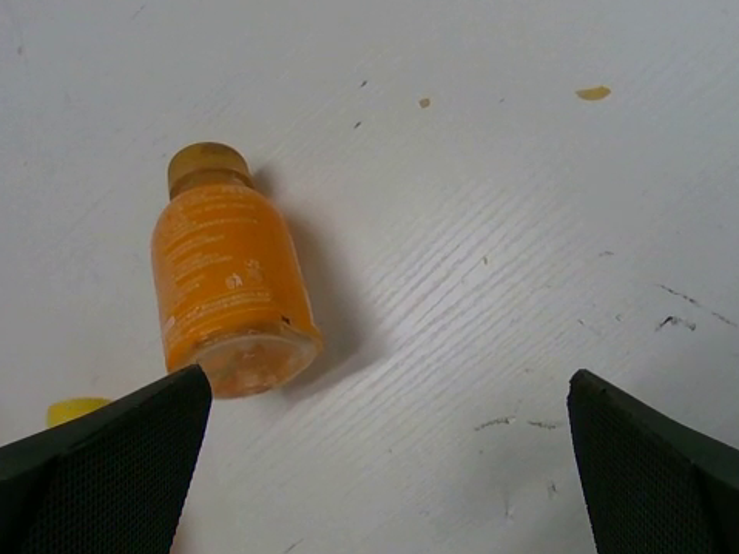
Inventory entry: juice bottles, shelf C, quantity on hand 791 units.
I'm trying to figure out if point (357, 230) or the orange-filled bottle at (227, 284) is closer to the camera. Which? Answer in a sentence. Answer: Out of point (357, 230) and the orange-filled bottle at (227, 284), closest to the camera is the orange-filled bottle at (227, 284).
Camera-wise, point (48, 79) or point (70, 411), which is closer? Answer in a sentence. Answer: Comparing point (48, 79) and point (70, 411), the smaller distance from the camera belongs to point (70, 411).
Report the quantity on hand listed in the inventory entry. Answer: The quantity on hand is 791 units.
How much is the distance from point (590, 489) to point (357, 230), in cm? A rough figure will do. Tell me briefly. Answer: Between point (590, 489) and point (357, 230), the distance is 19 cm.
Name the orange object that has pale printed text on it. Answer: a small bottle
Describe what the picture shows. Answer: A small orange bottle lies on a scuffed white surface between two dark gripper fingers, with part of a yellow object visible at the lower left.
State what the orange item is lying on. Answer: a scuffed white surface
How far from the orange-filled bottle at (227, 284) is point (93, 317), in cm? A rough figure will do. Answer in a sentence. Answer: Going straight from point (93, 317) to the orange-filled bottle at (227, 284) covers 15 cm.
